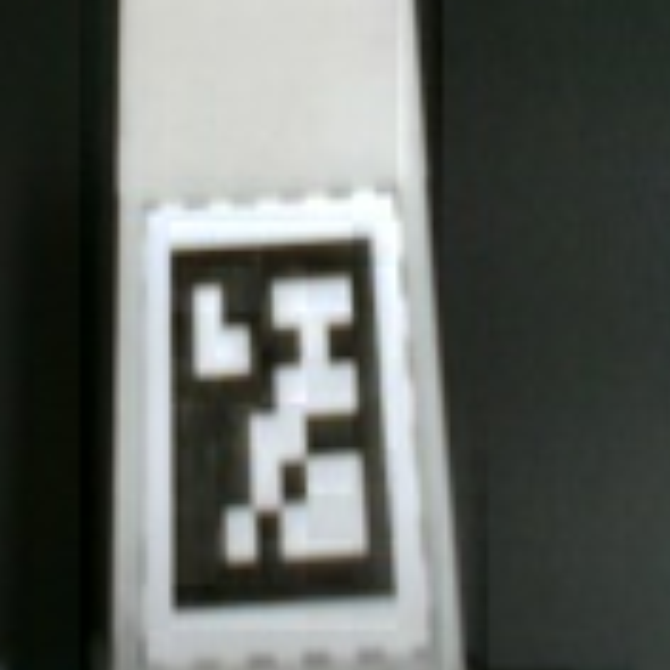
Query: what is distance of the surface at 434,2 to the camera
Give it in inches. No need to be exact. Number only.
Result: 5
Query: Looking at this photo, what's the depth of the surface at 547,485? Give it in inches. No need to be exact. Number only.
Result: 4
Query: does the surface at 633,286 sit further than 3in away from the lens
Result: Yes.
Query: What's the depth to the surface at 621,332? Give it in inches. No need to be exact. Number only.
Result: 5
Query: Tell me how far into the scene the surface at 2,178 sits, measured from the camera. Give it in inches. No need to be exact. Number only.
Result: 4
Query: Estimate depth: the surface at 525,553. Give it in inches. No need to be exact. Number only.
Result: 4
